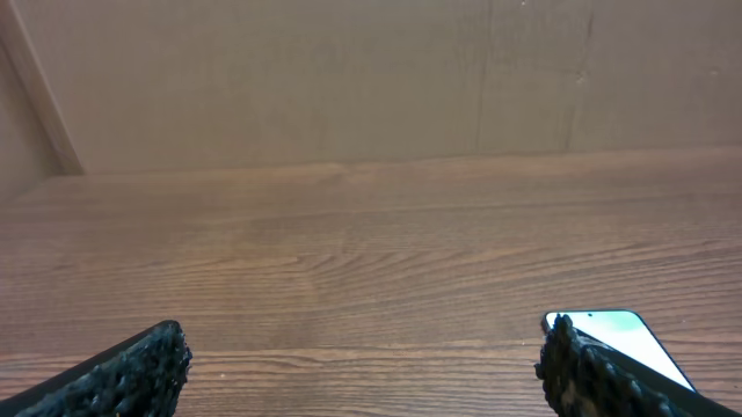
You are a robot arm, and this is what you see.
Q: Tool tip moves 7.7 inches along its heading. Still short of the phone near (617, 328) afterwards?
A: No
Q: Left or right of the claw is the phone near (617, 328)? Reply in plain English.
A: Relative to the end effector, the phone near (617, 328) falls on the right.
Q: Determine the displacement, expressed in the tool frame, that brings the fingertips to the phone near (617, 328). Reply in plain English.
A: The fingertips will meet the phone near (617, 328) after a gripper-frame move of 7.5 inches right, 5.4 inches down and 5.9 inches forward.
